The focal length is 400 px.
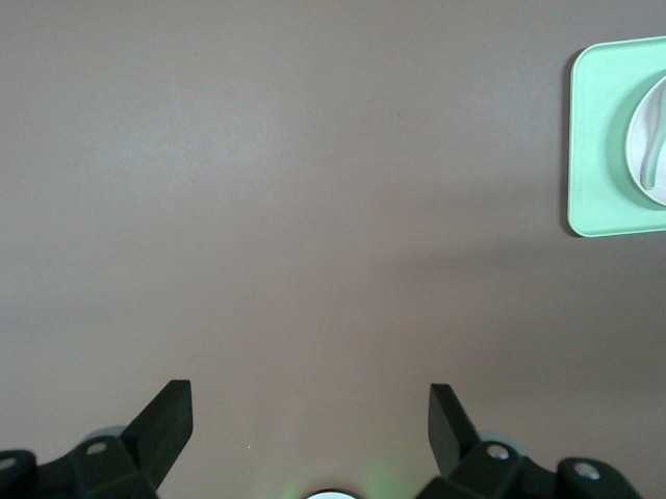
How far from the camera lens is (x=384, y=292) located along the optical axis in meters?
0.627

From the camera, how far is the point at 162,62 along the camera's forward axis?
1.851 feet

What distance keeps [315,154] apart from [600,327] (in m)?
0.522

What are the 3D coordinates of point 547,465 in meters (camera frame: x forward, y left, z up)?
(0.683, -0.362, -0.362)

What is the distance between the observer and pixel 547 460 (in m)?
0.682

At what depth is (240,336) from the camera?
64.7 centimetres

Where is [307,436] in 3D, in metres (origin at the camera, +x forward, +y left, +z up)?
(0.682, 0.049, -0.310)

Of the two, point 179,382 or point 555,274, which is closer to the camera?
point 179,382

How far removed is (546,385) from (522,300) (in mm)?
154

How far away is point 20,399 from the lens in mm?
678

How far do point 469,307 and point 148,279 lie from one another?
506 mm

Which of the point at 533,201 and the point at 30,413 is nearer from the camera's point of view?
the point at 533,201

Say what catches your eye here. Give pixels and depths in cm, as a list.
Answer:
- tray [593, 156]: 57.7 cm
- plate [650, 104]: 55.5 cm

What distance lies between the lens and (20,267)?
0.630 metres

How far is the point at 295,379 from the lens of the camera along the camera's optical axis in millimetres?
661

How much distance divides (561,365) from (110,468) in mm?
702

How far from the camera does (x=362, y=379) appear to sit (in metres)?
0.659

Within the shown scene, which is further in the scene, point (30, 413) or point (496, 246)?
point (30, 413)
